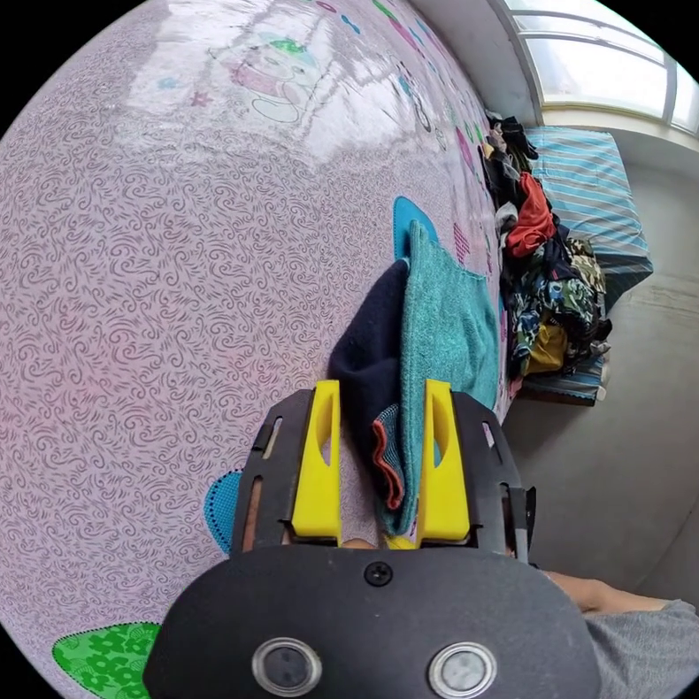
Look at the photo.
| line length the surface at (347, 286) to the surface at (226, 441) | 0.132 m |
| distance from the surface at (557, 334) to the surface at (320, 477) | 1.319 m |
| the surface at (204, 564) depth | 0.092 m |
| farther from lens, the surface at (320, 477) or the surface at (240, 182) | the surface at (240, 182) |
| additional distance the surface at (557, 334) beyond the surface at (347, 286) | 0.745 m |
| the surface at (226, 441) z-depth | 0.115 m |
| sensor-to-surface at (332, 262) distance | 0.172 m |
